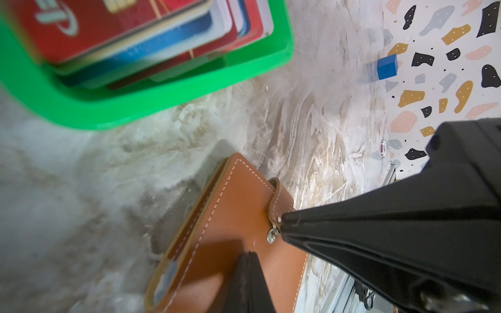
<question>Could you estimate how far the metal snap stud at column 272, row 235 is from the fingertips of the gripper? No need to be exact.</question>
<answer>0.03 m</answer>
